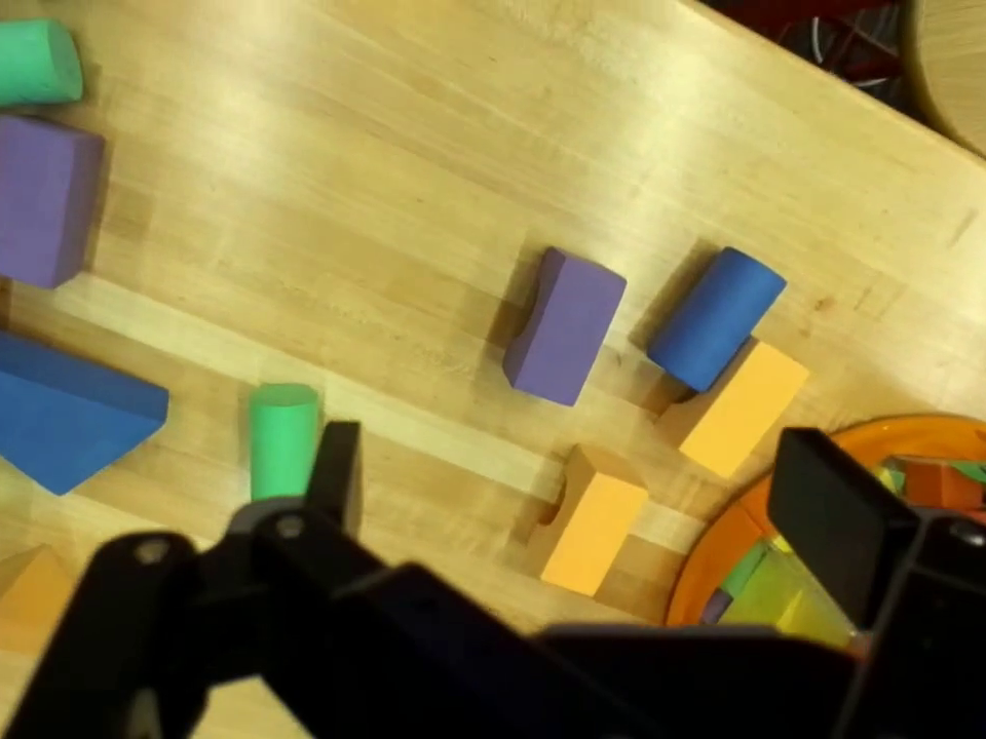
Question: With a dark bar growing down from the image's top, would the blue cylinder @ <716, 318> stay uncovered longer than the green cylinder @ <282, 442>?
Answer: No.

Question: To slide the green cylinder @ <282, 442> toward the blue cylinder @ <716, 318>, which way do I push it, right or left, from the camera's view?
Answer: Right.

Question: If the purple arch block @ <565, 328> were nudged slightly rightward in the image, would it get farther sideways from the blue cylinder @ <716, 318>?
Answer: No.

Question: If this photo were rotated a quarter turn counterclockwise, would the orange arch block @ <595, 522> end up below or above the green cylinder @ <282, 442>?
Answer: Above.

